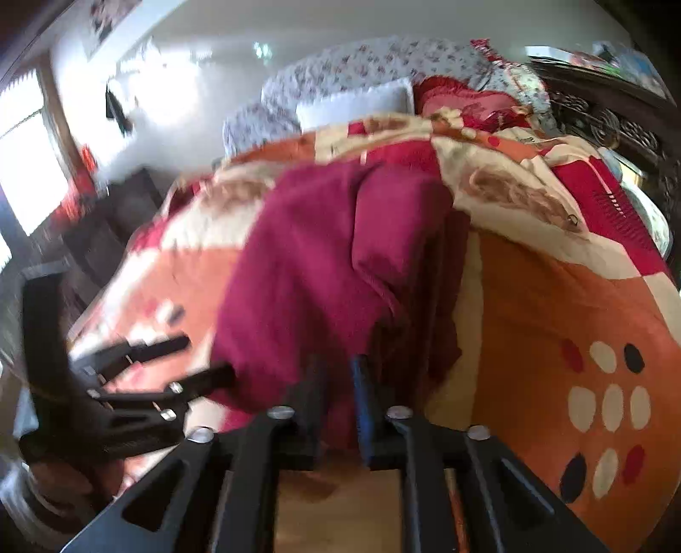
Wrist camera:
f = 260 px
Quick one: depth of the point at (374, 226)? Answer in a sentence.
Measured from the camera, the point at (374, 226) is 0.166 m away.
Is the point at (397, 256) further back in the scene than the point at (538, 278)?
No.
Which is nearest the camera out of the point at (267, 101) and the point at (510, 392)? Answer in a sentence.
Weighing the point at (267, 101) against the point at (510, 392) for camera distance, the nearer is the point at (510, 392).
